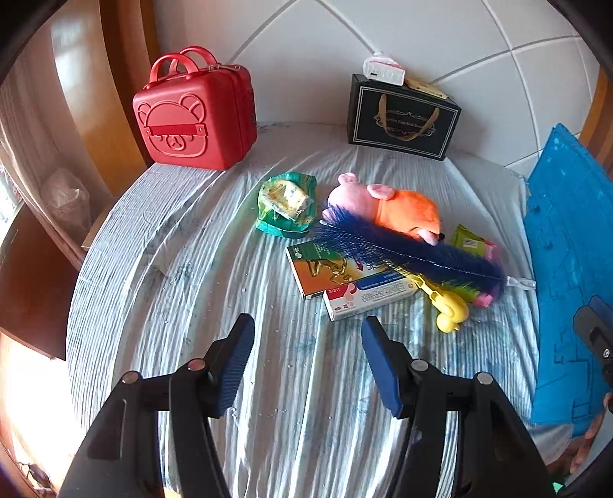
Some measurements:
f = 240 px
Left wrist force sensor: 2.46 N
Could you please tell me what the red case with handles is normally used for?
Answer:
Carrying and storing belongings
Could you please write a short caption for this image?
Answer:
Two black robot grippers reach toward an assortment of items on a cloth-covered table.
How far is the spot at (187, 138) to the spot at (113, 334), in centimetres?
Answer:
40
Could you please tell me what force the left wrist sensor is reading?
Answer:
The left wrist force sensor is reading 2.46 N.
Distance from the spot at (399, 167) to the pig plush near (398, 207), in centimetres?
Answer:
26
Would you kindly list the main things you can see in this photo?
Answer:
There is a red case, a black box, a pink and orange plush toy, a green packet, a dark blue fluffy duster-like item, some small boxes, a yellow object and a blue container on a table covered in silvery-grey fabric.
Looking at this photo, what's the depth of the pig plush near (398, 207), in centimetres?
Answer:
30
